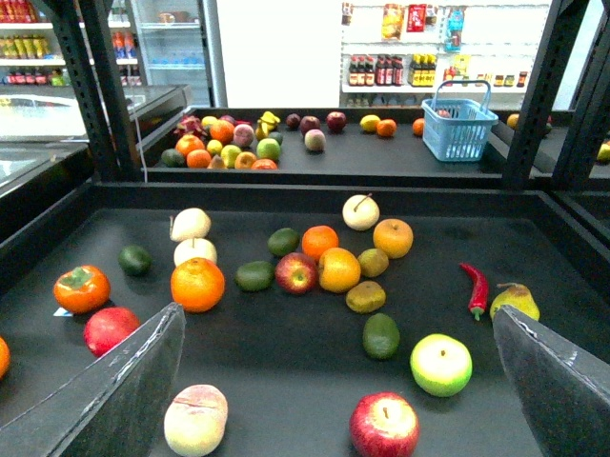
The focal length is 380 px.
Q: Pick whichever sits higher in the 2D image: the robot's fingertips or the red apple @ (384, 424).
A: The robot's fingertips
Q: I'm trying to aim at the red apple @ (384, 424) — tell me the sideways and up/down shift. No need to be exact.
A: Right 3 inches, then down 13 inches
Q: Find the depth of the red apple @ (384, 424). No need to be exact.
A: 17 inches
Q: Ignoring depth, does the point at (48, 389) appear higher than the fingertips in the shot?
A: No
